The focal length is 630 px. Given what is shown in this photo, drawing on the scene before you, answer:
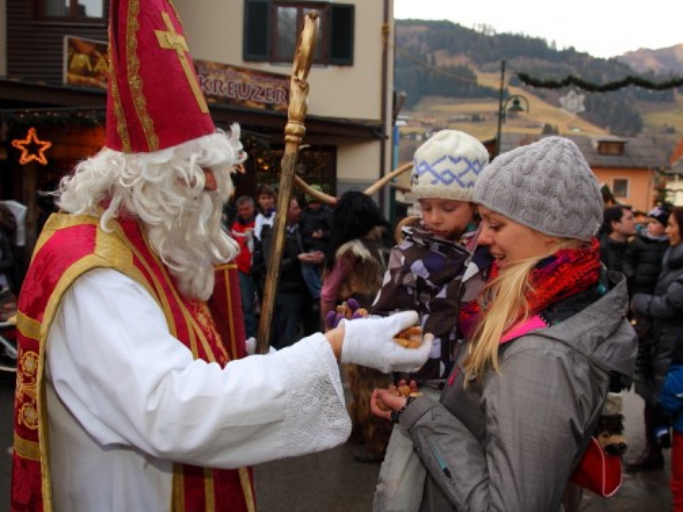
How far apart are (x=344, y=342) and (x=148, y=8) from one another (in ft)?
3.34

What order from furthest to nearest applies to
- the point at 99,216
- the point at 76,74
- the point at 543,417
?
the point at 76,74 > the point at 99,216 > the point at 543,417

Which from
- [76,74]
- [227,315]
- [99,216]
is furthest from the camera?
[76,74]

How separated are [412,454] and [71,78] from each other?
36.0 ft

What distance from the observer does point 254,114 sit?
13079mm

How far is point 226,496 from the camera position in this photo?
186 centimetres

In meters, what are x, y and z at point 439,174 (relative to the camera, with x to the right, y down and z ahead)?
(0.42, -0.35, 2.69)

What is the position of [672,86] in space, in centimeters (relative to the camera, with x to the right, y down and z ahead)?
(445, -228, 826)

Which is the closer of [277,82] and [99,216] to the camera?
[99,216]

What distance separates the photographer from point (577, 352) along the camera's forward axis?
1.48m

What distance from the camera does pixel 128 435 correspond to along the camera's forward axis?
146cm

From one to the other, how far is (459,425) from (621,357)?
0.45 metres

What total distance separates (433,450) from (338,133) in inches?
527

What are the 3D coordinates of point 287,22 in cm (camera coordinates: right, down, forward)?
(-129, -555, 1500)

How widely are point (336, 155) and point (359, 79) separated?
189 cm

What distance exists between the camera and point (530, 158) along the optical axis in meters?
1.67

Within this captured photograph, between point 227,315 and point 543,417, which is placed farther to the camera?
point 227,315

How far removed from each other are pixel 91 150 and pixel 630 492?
10497 mm

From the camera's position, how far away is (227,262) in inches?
83.8

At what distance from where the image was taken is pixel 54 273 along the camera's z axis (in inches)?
61.8

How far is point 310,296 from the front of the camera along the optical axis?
24.1ft

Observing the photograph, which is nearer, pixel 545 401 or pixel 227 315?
pixel 545 401

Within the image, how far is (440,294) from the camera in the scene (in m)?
2.65
